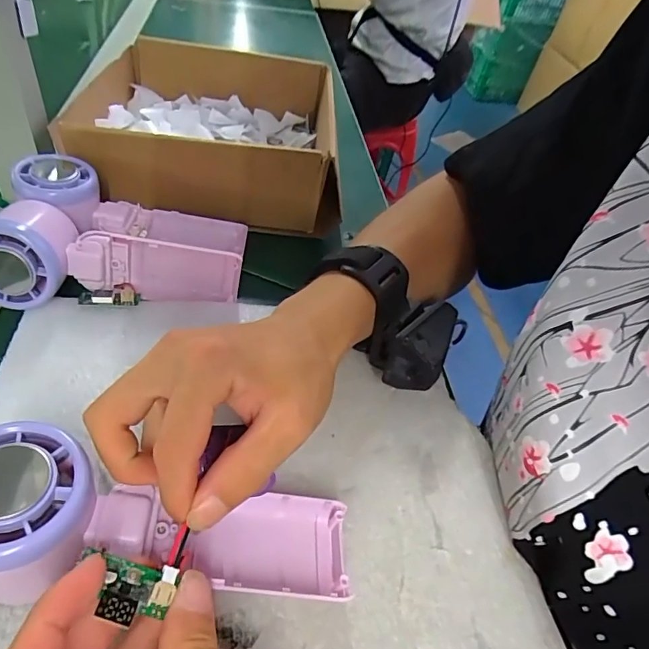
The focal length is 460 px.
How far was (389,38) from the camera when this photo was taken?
120.5 cm

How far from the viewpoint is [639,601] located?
0.194m

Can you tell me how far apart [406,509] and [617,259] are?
5.86 inches

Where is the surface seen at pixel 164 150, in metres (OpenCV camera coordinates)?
(-0.120, -0.127, 0.333)

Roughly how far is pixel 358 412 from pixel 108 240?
189 mm

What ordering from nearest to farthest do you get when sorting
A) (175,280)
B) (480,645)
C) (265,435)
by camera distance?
(265,435)
(480,645)
(175,280)

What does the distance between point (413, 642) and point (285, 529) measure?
7.0cm

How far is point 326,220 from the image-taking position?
0.388 m

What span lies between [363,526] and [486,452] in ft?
0.288

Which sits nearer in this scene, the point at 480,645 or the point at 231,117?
the point at 480,645

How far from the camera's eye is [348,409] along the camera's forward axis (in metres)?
0.275

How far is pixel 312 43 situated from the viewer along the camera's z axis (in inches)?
38.87

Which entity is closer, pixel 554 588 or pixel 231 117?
pixel 554 588

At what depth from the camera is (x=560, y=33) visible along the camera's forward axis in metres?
2.406

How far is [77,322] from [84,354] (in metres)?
0.025

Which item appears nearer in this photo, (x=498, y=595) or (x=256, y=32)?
(x=498, y=595)

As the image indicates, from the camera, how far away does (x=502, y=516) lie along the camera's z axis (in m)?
0.247

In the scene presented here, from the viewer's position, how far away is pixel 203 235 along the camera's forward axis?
358mm

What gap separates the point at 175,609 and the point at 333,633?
0.263 ft

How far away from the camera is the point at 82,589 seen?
0.135 m

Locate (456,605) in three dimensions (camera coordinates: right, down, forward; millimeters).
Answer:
(58, 126, 212)

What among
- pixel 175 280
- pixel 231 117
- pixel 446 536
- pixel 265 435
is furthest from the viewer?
pixel 231 117

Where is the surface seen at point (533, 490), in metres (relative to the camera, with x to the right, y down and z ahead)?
(0.092, 0.076, 0.220)
